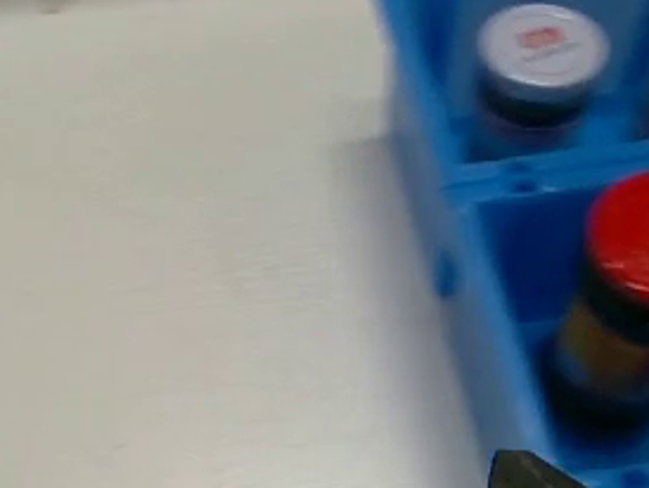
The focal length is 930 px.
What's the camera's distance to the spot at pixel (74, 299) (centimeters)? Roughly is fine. 52
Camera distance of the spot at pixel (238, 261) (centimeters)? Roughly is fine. 54
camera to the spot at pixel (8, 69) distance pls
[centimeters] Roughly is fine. 63
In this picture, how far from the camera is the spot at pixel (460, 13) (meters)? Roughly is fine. 0.54
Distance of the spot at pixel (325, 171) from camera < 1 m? Yes.
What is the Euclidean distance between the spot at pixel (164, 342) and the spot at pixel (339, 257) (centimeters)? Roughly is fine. 11
